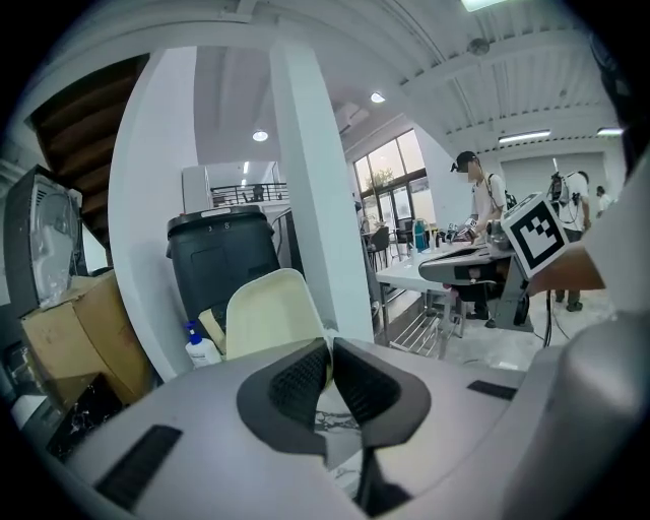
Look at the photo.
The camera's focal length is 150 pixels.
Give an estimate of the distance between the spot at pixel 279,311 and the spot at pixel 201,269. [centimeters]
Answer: Approx. 70.3 centimeters
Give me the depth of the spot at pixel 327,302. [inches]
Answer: Approx. 25.5 inches
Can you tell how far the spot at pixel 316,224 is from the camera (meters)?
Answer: Approx. 0.567 meters
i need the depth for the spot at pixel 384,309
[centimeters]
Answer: Approx. 100.3 centimeters
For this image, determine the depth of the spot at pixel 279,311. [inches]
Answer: Approx. 5.1 inches
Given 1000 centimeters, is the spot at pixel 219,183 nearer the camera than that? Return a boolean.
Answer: True
